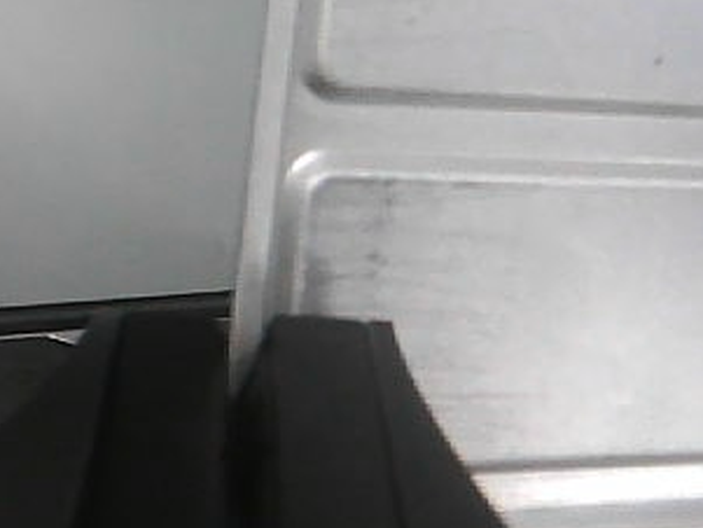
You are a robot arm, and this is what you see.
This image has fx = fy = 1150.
The tray at [617, 59] sits 15.3 centimeters from the camera.
For the surface at [655, 466] versus the surface at [19, 302], closer to the camera is the surface at [655, 466].
From the lens, the surface at [573, 475] is about 16.5 centimeters away.
The estimated depth of the surface at [202, 31] from the camera is 103.8 centimeters.
From the viewpoint of this photo, the surface at [232, 433] is 11.0 centimeters away.
The camera's distance to the surface at [171, 372] comes out to 10.8 centimeters.
